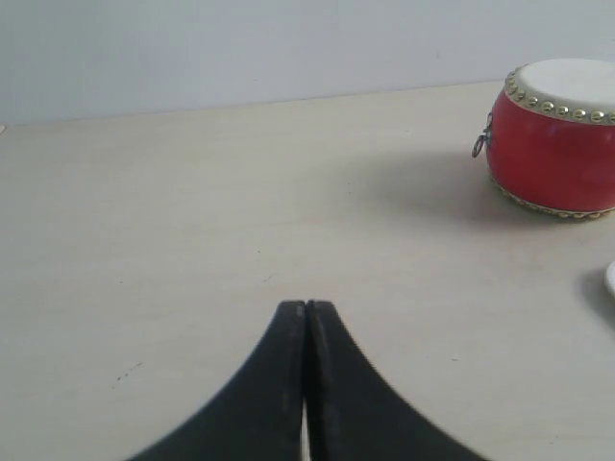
Operator: Which object has the greater depth, the spot at [111, 203] or the spot at [570, 84]?
Robot: The spot at [111, 203].
Operator: Is the spot at [521, 196] located more distant from the camera compared to the spot at [408, 426]? (yes/no)
Robot: Yes.
Operator: From the spot at [521, 196], how far is the spot at [570, 84]? A rough figure will do.
Robot: 0.10 meters.
